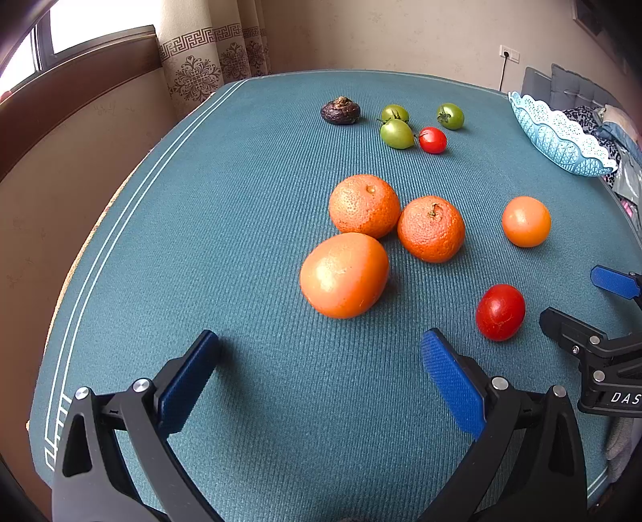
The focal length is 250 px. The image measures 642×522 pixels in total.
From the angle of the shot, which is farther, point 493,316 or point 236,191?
point 236,191

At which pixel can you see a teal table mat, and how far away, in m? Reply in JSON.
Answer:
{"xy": [240, 241], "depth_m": 0.149}

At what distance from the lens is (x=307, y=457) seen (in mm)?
81

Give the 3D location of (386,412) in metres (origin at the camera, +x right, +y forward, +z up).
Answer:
(0.030, 0.092, -0.065)

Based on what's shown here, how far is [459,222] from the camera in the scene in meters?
0.115

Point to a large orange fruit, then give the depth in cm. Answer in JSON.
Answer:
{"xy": [344, 275], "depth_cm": 9.6}

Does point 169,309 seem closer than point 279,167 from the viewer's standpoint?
Yes

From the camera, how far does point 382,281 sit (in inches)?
4.06

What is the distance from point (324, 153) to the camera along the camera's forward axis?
20.1 centimetres

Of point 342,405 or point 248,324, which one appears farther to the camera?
point 248,324

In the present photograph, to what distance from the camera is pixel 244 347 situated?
11.1 centimetres

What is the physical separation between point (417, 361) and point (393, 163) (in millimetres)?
157

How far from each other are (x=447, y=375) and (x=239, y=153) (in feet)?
0.774

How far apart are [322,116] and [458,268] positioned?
0.677ft

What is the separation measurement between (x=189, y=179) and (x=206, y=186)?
0.029 metres

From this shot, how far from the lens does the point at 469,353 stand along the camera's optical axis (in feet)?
0.335

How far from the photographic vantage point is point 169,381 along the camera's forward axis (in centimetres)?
6.7

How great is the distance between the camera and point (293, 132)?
0.229 m

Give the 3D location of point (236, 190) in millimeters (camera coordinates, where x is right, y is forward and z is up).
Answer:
(-63, 179, 57)
